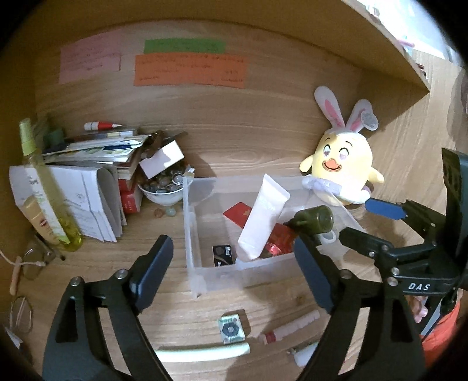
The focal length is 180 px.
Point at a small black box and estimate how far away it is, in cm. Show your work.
Location: (224, 255)
Opposite edges: (213, 256), (232, 254)
Size in the image = sqrt((232 - 213)^2 + (256 - 254)^2) = 19 px
True size: about 2.7 cm
Depth = focal length * true size / size in the image = 180 * 2.7 / 19 = 25.6 cm
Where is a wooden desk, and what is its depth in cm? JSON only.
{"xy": [152, 234], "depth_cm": 27.0}
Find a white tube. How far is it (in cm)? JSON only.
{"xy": [263, 217], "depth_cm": 17.8}
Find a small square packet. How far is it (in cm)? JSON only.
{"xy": [231, 329], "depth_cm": 15.9}
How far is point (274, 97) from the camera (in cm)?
33.6
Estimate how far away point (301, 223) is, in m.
0.258
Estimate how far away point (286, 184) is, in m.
0.332
